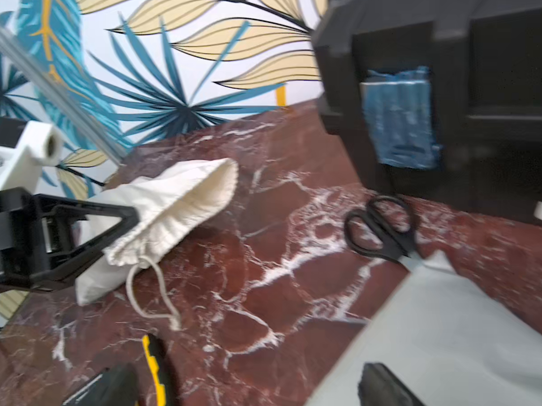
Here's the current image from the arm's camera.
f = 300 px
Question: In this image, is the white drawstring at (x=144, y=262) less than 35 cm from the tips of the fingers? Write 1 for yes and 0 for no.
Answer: 1

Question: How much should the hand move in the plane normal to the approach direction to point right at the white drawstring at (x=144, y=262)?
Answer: left by 9.6 cm; down by 8.0 cm

